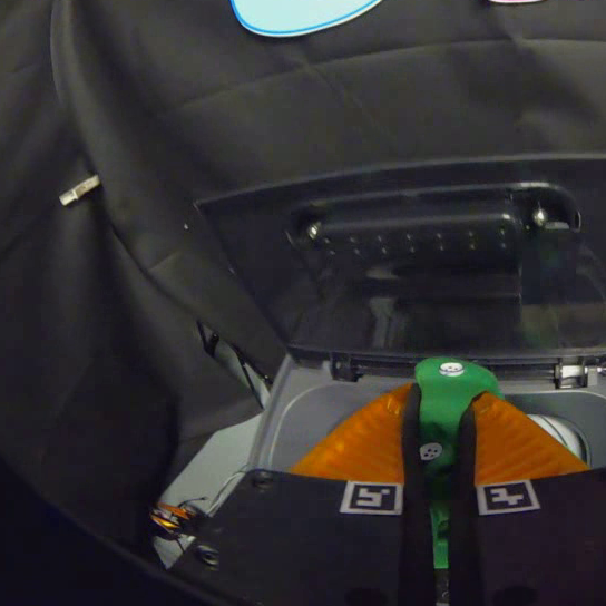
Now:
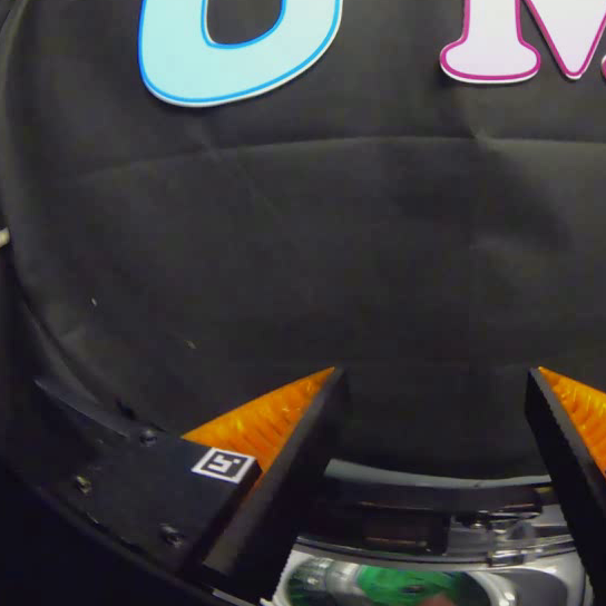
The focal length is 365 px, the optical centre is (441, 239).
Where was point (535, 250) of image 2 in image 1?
[570, 125]
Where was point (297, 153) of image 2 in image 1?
[380, 60]
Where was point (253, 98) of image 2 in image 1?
[338, 25]
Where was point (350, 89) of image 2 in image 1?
[415, 13]
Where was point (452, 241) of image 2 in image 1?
[505, 118]
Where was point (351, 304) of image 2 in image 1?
[429, 176]
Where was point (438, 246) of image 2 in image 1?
[494, 123]
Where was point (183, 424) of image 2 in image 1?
[270, 328]
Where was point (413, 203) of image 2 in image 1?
[473, 90]
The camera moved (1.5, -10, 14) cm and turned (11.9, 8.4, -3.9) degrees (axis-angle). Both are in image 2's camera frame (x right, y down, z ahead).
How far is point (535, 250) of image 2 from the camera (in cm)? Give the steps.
Same point in image 1: (570, 125)
Lens distortion: too large to triangulate
Depth by eye ~ 47.2 cm
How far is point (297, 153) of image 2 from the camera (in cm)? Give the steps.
Same point in image 1: (380, 60)
Lens distortion: too large to triangulate
Depth by eye ~ 38.3 cm
